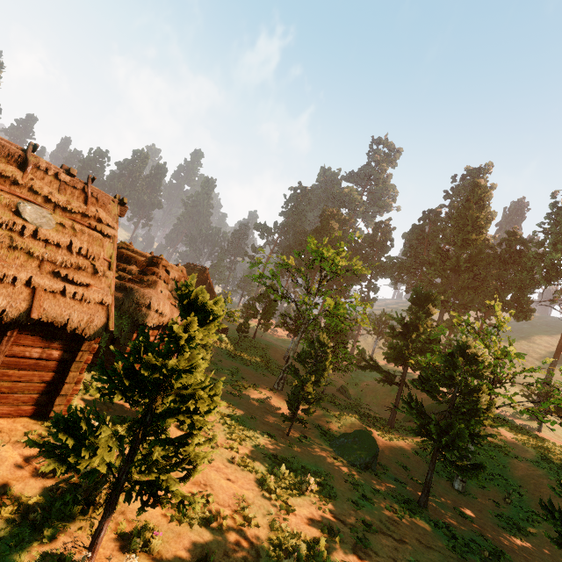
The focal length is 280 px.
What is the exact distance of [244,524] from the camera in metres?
8.50

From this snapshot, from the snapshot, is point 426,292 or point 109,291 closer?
point 109,291

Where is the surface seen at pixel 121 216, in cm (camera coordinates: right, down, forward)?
(-731, -296, 1288)

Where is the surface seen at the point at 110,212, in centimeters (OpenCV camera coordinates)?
(-733, -292, 1206)

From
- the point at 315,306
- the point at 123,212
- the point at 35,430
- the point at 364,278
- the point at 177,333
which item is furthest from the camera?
the point at 364,278

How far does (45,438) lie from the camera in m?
8.38

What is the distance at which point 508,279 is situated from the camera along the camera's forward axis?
36656mm

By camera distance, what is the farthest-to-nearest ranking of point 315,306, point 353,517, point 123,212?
point 315,306 → point 123,212 → point 353,517

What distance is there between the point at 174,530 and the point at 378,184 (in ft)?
270

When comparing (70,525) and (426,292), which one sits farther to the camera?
(426,292)

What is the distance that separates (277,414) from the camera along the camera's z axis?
1905 centimetres

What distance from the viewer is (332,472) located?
1396 centimetres

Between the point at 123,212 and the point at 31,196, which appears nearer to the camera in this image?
the point at 31,196

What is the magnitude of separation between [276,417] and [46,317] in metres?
14.5

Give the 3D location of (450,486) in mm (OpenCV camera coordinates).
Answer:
(10856, 13100, 17953)

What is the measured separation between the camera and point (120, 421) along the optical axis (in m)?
10.9

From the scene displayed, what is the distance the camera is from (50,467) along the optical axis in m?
4.26

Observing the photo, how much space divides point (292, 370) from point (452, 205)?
50790mm

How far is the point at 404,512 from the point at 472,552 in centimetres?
270

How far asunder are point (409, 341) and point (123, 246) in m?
23.7

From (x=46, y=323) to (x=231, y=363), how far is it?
18528mm

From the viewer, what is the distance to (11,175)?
9195mm

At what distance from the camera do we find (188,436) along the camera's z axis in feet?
19.5
